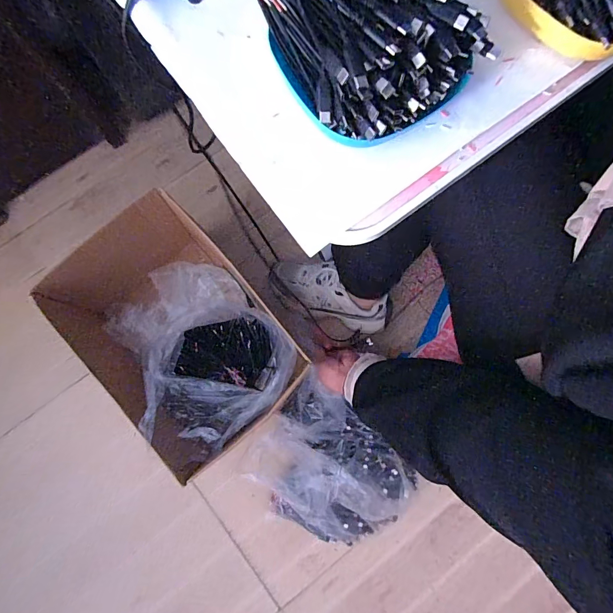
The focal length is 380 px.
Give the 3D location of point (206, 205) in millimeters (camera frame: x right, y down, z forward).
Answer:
(-234, -238, 882)

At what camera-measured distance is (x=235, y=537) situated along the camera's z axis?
0.745 meters

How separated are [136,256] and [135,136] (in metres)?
0.343

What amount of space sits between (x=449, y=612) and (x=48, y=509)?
803 millimetres

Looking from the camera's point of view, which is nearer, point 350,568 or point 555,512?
point 555,512

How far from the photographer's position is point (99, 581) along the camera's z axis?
0.750 meters

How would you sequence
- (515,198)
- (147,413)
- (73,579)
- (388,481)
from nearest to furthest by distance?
(515,198), (147,413), (388,481), (73,579)

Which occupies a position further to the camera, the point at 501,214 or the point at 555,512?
the point at 501,214

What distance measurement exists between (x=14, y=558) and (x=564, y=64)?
1.097 m

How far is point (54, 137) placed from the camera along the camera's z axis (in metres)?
0.789

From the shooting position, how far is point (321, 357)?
63.1cm

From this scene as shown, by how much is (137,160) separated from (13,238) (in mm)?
318

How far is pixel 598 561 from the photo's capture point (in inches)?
7.89

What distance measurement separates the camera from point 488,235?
1.417ft

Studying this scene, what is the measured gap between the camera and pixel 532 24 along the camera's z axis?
0.304 metres

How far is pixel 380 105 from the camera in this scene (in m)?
0.256

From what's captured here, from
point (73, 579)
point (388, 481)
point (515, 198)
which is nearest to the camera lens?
point (515, 198)

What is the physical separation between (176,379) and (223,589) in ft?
1.554

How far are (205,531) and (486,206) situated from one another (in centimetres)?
76.7

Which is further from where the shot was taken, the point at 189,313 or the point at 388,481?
the point at 189,313

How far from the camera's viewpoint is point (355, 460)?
26.66 inches

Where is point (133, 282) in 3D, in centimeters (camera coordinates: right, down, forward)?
(-32.5, -4.5, 70.7)

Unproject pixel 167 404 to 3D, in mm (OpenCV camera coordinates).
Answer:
(-222, 156, 599)
